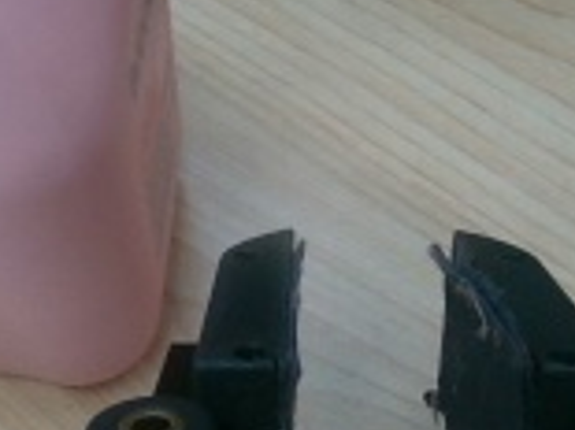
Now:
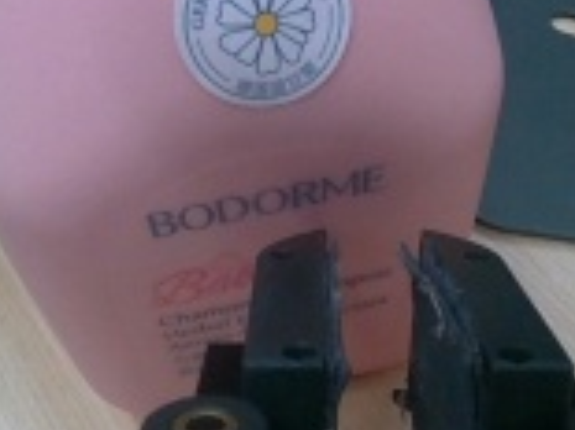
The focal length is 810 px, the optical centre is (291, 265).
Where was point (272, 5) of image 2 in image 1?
out of view
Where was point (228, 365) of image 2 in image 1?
on the gripper
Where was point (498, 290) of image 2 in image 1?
on the gripper
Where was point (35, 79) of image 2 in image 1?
out of view
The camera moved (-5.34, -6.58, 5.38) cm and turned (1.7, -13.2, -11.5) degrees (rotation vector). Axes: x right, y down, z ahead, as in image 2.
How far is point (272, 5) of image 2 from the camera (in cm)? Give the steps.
Match in image 1: out of view, so can't triangulate
Depth by eye ≈ 8.0 cm
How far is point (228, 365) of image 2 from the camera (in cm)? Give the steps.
Match in image 1: it moves with the camera, so can't triangulate
Depth by eye ≈ 8.9 cm
